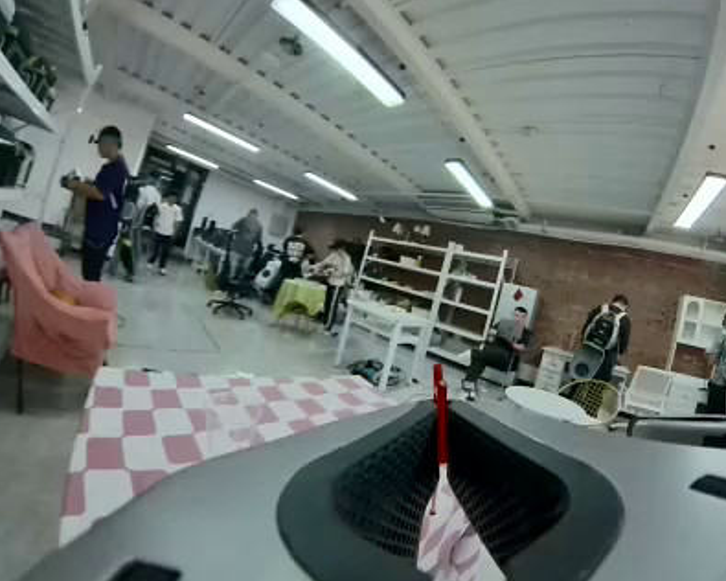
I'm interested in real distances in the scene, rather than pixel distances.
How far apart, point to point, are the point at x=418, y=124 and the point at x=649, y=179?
2.65 m
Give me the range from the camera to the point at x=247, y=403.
Somewhere near 0.70 m.
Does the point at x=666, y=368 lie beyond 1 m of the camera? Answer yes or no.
yes
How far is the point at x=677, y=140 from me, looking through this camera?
It's about 1.11 m away.
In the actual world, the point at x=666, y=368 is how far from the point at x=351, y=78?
It's about 5.28 m.
